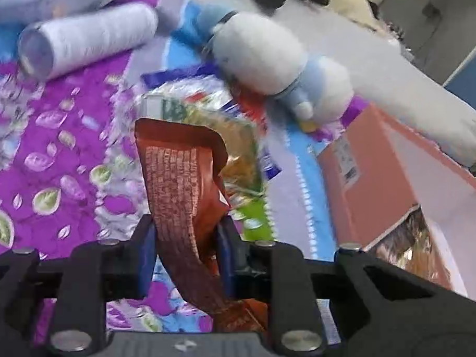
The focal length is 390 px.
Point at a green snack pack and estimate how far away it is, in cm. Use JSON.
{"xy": [203, 112], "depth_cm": 43.4}
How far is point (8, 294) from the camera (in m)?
0.071
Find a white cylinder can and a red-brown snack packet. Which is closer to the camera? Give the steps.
White cylinder can: pixel (89, 38), depth ≈ 38.8 cm
Red-brown snack packet: pixel (182, 192), depth ≈ 14.6 cm
Compare the depths: 14.6 < 38.8
Closer: red-brown snack packet
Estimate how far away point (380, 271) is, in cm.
8.6
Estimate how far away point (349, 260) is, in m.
0.093
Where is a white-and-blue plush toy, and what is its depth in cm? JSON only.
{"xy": [282, 66], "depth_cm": 51.2}
